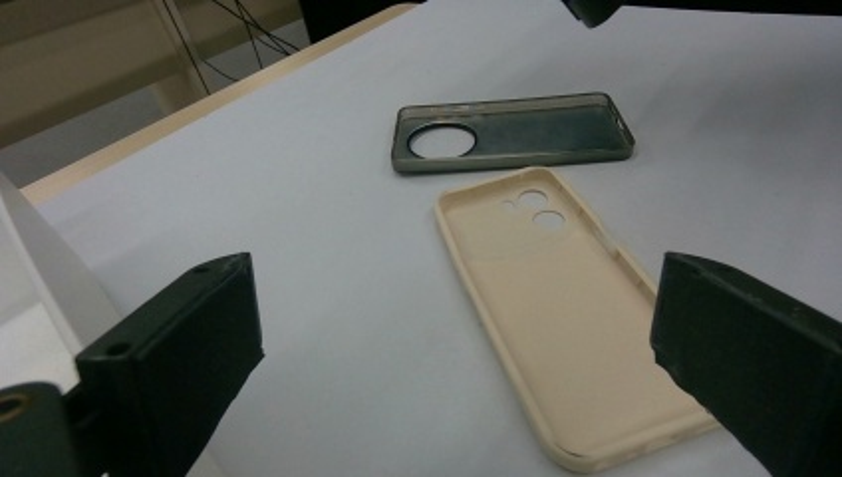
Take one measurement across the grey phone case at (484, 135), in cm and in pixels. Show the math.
Real span: about 17.0 cm
Edge pixels: (394, 142), (626, 125)
Apparent span = sqrt((626 - 394)^2 + (142 - 125)^2) = 233 px
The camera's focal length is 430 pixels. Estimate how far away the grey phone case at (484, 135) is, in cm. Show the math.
Distance from the camera = focal length * real span / apparent span = 430 * 17.0 / 233 = 31.4 cm
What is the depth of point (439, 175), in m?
0.301
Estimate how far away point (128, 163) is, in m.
0.372
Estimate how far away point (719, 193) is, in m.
0.254
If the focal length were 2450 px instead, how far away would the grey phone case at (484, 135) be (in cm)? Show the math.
Distance from the camera = focal length * real span / apparent span = 2450 * 17.0 / 233 = 178.8 cm
